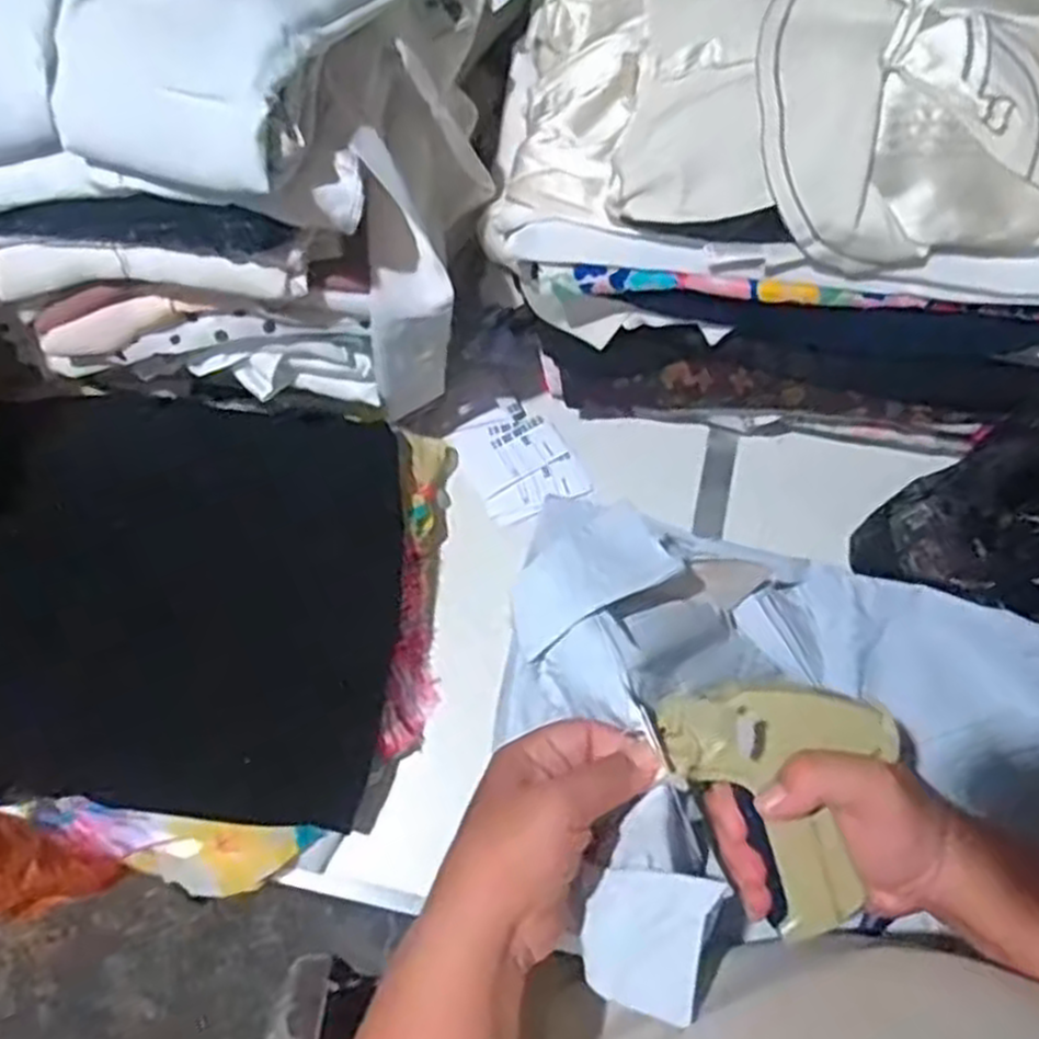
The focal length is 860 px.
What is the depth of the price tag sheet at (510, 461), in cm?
61.2
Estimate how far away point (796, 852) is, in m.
0.381
